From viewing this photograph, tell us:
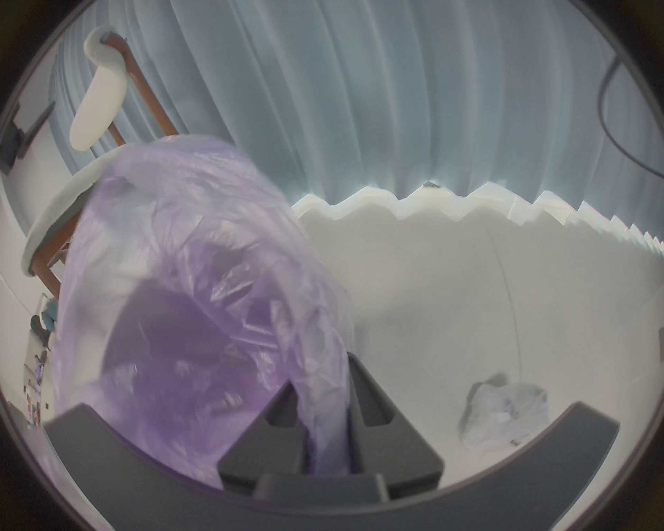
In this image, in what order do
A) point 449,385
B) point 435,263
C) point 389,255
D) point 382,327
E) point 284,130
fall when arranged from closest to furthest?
point 449,385 → point 382,327 → point 435,263 → point 389,255 → point 284,130

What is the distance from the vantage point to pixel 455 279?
0.302 m

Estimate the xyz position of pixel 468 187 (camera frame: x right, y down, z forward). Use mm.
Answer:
(342, -193, 351)

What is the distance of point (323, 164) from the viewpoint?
17.03 inches

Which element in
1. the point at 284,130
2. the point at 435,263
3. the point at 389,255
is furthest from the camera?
the point at 284,130

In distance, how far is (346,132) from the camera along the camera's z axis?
409 mm

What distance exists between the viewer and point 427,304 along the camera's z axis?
29.1 cm

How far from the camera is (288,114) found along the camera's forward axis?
1.223 feet

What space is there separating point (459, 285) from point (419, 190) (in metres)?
0.347

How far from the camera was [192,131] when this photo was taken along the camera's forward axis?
39.7 centimetres

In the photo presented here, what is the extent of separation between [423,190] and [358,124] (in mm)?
279

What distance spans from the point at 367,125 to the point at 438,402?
1.892 feet

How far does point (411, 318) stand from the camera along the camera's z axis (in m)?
0.286

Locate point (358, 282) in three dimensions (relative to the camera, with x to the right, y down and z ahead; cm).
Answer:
(5.6, 3.4, 36.5)

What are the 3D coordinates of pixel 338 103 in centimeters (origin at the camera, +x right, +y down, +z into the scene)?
(1.9, -40.6, 35.2)

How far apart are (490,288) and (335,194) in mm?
452

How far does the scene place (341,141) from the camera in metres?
0.417

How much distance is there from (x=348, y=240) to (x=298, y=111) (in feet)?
1.103

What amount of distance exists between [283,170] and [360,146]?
9.88 inches

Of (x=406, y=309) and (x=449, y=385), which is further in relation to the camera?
(x=406, y=309)

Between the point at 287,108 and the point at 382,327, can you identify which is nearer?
the point at 382,327

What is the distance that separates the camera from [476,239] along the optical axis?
1.108ft
